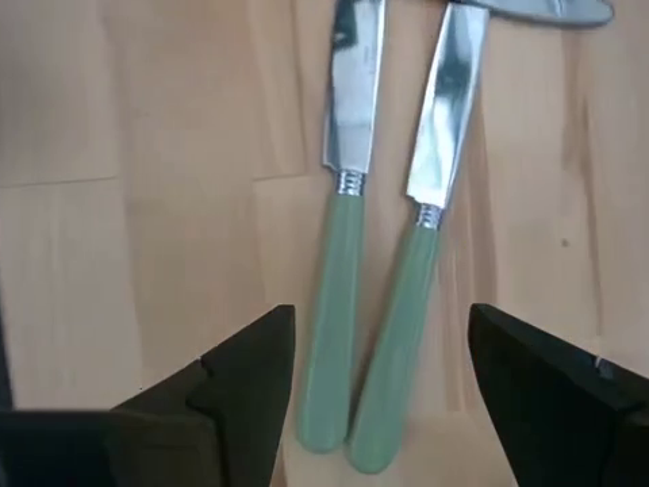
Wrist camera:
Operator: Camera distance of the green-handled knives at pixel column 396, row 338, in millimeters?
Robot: 159
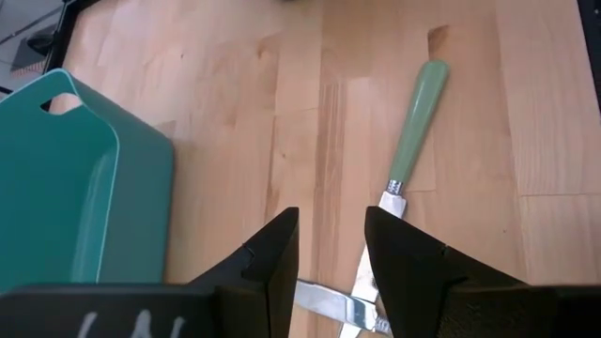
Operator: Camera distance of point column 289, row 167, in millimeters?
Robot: 274
